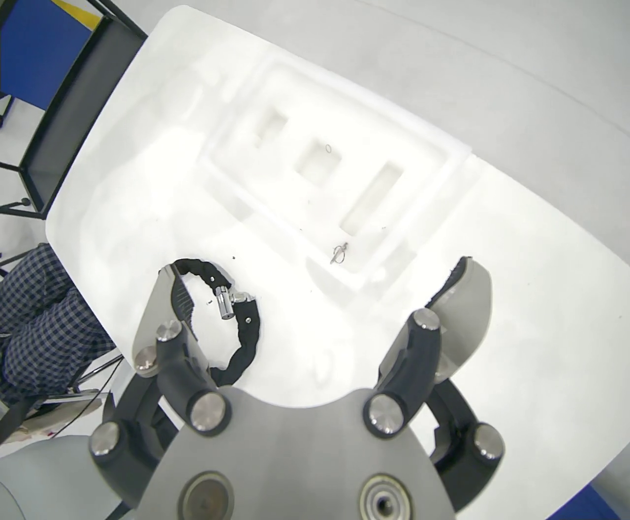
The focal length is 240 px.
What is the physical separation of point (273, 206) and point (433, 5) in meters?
1.307

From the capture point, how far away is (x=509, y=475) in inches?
9.49

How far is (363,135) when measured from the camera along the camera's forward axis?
29.1 cm

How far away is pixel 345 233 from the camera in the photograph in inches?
11.45

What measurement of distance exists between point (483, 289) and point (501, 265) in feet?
0.827

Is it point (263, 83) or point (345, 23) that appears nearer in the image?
point (263, 83)

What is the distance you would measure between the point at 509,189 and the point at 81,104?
136.0 centimetres

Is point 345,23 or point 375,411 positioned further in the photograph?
point 345,23

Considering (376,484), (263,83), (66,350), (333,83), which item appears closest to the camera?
(376,484)

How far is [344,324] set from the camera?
0.316 metres

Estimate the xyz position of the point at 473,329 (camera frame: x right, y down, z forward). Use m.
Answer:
(0.056, 0.026, 0.073)

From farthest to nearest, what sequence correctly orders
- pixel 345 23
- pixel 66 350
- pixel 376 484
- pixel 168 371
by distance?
pixel 345 23 > pixel 66 350 > pixel 168 371 > pixel 376 484

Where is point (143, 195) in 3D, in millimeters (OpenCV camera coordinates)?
(-298, -102, 428)

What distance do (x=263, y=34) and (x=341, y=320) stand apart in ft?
4.904

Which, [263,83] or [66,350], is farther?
[66,350]

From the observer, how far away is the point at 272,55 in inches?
13.31

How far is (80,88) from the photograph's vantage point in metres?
0.865

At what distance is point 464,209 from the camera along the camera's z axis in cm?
27.9

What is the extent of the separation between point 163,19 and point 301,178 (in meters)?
0.500

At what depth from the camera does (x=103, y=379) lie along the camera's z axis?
0.826m

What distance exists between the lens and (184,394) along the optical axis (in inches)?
2.53

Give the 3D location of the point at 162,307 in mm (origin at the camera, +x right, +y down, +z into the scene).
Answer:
(-57, 23, 94)

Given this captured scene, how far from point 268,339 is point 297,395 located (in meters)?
0.088
